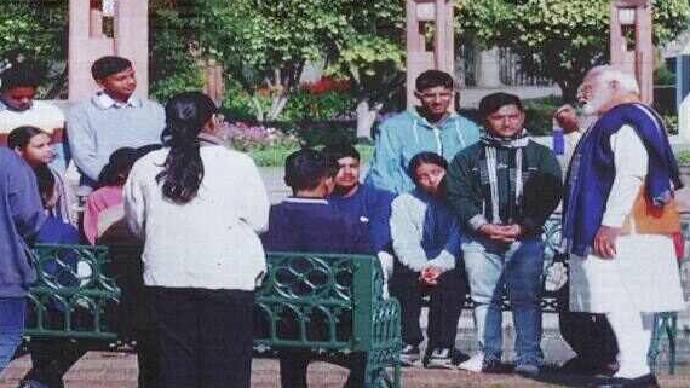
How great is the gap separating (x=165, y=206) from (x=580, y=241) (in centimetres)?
261

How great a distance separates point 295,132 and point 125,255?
38.2 m

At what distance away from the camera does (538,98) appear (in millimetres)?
60829

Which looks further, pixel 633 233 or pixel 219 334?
pixel 633 233

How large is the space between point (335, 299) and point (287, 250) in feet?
1.24

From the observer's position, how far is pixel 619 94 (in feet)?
34.2

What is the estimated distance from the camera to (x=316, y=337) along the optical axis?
9.41 meters

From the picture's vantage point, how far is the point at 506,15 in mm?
47394

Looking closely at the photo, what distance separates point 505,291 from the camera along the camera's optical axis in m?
11.6

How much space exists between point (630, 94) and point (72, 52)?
8340 mm

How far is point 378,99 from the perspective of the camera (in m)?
48.5

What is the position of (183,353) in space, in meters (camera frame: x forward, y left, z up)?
(8.39, 0.60, -0.59)

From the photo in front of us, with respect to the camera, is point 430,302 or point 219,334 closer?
point 219,334

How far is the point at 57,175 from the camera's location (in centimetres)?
1071

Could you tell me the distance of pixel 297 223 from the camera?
31.1 ft

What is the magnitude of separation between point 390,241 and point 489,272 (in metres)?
0.63

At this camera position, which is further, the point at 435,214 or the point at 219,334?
the point at 435,214

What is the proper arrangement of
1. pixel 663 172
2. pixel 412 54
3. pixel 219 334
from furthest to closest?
pixel 412 54 > pixel 663 172 > pixel 219 334

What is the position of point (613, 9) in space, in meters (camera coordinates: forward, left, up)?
(34.83, -4.13, 2.86)

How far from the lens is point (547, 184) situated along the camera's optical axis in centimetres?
1135

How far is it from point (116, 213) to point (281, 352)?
0.91 m

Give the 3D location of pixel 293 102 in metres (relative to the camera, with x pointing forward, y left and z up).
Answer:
(52.66, 1.20, 2.14)

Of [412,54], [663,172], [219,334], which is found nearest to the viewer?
[219,334]
